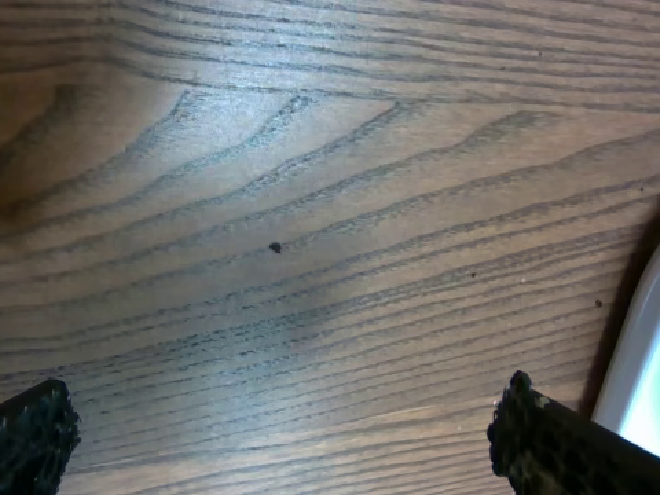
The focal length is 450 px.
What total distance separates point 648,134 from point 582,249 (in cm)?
5.1

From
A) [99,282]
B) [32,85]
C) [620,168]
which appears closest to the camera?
[32,85]

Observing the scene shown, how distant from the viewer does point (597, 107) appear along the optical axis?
0.171m

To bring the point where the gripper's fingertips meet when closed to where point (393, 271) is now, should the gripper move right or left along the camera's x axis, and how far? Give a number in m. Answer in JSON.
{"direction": "right", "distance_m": 0.031}

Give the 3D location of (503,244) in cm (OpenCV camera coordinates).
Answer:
(6.6, -0.1, 17.6)

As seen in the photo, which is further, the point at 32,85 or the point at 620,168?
the point at 620,168

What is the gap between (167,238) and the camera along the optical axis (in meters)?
0.128

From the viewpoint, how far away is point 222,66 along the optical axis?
4.69 inches

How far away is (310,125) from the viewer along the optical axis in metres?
0.133

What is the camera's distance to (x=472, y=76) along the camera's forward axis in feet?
0.487

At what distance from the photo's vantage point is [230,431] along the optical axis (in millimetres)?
157

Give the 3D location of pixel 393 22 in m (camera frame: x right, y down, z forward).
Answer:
(0.019, -0.066, 0.133)

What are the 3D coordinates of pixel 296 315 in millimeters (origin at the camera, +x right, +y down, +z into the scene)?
(-12, 23, 152)

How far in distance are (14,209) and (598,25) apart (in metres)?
0.194

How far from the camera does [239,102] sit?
124 millimetres

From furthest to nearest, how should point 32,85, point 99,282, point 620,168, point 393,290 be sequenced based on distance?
1. point 620,168
2. point 393,290
3. point 99,282
4. point 32,85

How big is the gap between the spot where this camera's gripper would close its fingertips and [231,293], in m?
0.055

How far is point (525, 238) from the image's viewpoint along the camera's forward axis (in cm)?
17.9

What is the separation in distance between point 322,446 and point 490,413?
0.262 ft

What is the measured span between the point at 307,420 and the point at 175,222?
0.091 metres

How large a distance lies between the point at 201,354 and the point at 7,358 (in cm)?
5.6

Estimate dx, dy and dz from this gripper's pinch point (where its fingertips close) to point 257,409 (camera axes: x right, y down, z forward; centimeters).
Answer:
(-1.7, 2.4, 6.4)

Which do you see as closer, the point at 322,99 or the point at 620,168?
the point at 322,99

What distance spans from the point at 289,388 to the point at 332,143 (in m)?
0.087

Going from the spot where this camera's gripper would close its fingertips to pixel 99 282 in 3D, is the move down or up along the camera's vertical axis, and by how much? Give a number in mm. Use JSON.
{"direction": "up", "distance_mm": 24}

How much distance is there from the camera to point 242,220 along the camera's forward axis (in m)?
0.135

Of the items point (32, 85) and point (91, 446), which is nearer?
point (32, 85)
